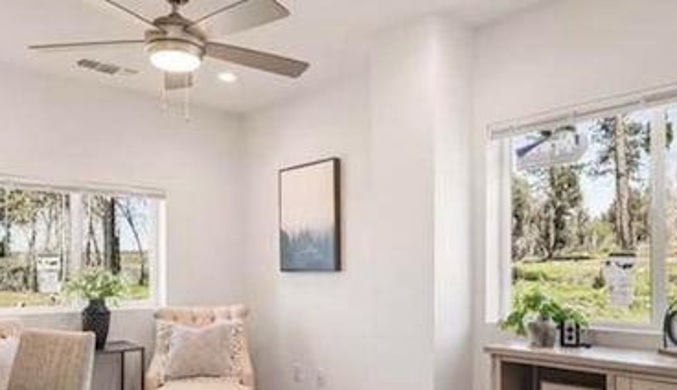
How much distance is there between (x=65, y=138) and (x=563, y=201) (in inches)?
135

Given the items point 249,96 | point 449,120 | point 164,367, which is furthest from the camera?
point 249,96

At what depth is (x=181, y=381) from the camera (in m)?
4.09

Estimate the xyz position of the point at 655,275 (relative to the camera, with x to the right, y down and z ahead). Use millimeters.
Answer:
(1532, 391, 2928)

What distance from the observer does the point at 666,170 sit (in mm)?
2962

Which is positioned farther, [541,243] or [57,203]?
[57,203]

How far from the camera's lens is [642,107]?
9.74 feet

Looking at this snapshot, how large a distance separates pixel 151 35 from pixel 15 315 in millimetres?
2469

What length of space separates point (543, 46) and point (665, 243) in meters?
1.20

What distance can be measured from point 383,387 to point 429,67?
6.12 feet

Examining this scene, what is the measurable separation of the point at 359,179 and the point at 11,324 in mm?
2514

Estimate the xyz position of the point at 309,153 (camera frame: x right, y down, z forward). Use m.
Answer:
(-0.23, -0.32, 4.78)

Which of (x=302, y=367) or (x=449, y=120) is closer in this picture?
(x=449, y=120)

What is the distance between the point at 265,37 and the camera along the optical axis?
12.1 feet

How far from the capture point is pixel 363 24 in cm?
354

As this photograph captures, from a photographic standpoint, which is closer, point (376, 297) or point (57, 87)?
point (376, 297)

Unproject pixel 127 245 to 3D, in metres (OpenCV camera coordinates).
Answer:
(-1.72, 0.41, 4.79)

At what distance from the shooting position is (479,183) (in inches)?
138

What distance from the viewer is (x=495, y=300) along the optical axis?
348 cm

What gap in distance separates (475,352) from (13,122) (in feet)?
11.2

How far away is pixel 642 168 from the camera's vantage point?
3.06m

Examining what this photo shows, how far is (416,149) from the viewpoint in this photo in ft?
11.2

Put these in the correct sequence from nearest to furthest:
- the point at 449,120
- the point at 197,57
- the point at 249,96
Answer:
1. the point at 197,57
2. the point at 449,120
3. the point at 249,96
